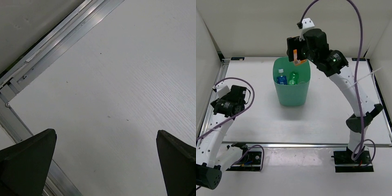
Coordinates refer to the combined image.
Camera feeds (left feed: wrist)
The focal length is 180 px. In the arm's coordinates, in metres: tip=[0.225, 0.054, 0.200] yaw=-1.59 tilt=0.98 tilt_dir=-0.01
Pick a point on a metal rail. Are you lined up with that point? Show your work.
Metal rail: at (50, 51)
Going straight down, the gripper lands at: (111, 132)
Offset right in the image ≈ -0.129 m
Offset up in the image ≈ 0.167 m
Image right, in the arm's axes = (cos(yaw), sin(yaw)) = (cos(-1.59), sin(-1.59)) = (-0.019, -1.000)
Image up, in the arm's axes = (-sin(yaw), cos(yaw)) = (1.000, -0.019)
Move = offset right * image right + offset up * image up = -0.129 * (-0.019, -1.000) + 0.167 * (1.000, -0.019) = (0.169, 0.126) m
Goal = tip + move = (0.225, 0.054) + (0.169, 0.126) = (0.394, 0.180) m
Length of the move = sqrt(0.169^2 + 0.126^2) = 0.211 m
Lined up (within 0.02 m)? 0.211 >= 0.02, so no
